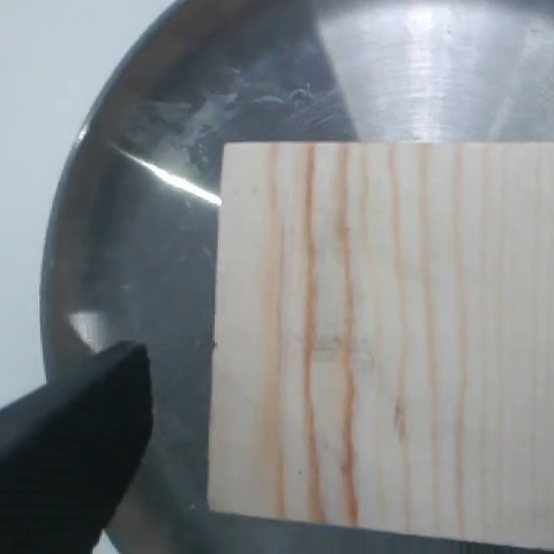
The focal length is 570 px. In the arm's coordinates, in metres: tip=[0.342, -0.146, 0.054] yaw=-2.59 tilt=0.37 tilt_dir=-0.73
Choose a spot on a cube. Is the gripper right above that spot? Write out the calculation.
Cube: pixel (409, 324)
Where the gripper would land: (368, 402)
Error right in the image ≈ 0.009 m
Error up in the image ≈ 0.017 m
Image right, in the arm's axes = (cos(yaw), sin(yaw)) = (cos(-2.59), sin(-2.59)) = (-0.852, -0.524)
Image up, in the arm's axes = (-sin(yaw), cos(yaw)) = (0.524, -0.852)
Move = error right · image right + error up · image up = 0.009 · (-0.852, -0.524) + 0.017 · (0.524, -0.852) = (0.001, -0.019) m
Target = tip + move = (0.342, -0.146) + (0.001, -0.019) = (0.343, -0.165) m
Distance to move = √(0.001² + (-0.019)²) = 0.019 m
Lined up (within 0.02 m)? 0.019 < 0.02, so yes
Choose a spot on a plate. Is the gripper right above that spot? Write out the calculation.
Plate: pixel (455, 69)
Where the gripper would land: (368, 402)
Error right in the image ≈ 0.022 m
Error up in the image ≈ 0.093 m
Image right, in the arm's axes = (cos(yaw), sin(yaw)) = (cos(-2.59), sin(-2.59)) = (-0.852, -0.524)
Image up, in the arm's axes = (-sin(yaw), cos(yaw)) = (0.524, -0.852)
Move = error right · image right + error up · image up = 0.022 · (-0.852, -0.524) + 0.093 · (0.524, -0.852) = (0.030, -0.091) m
Target = tip + move = (0.342, -0.146) + (0.030, -0.091) = (0.372, -0.237) m
Distance to move = √(0.030² + (-0.091)²) = 0.096 m
Lined up (within 0.02 m)? 0.096 ≥ 0.02, so no
